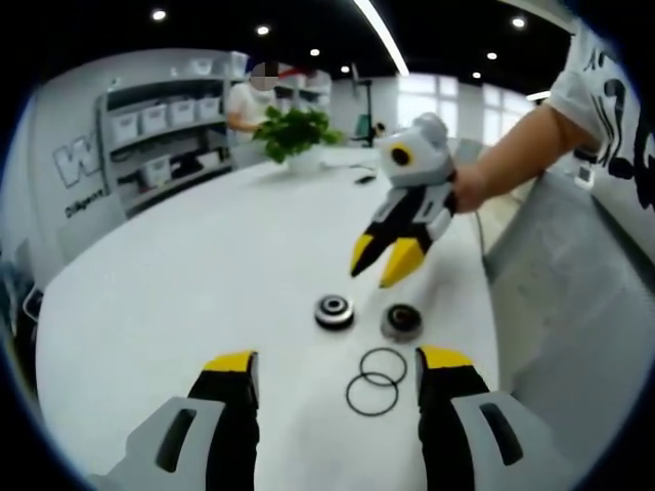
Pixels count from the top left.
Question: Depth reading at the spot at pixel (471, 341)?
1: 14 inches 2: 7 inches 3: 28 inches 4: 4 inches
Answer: 2

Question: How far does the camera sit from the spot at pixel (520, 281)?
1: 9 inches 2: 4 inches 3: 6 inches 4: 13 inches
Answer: 1

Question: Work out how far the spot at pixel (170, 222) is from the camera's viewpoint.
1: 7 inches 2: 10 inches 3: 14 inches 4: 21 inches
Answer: 4

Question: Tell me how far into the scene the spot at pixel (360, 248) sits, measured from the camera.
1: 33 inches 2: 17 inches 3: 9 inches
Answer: 3

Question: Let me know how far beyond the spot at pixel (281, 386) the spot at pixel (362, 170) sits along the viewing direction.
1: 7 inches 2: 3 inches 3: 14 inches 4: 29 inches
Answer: 4

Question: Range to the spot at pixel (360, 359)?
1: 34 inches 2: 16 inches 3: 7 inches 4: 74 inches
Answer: 3

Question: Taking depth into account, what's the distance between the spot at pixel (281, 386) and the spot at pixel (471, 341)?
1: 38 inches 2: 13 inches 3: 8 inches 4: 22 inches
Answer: 3

